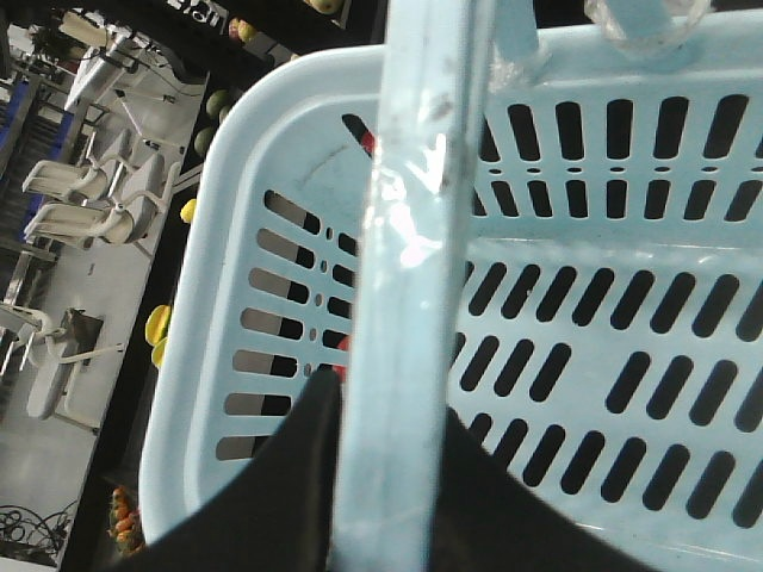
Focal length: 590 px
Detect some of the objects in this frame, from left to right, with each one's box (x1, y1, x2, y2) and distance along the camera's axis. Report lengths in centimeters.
1. light blue plastic basket: [141, 11, 763, 572], 29.4 cm
2. red fruit: [360, 131, 376, 155], 25.1 cm

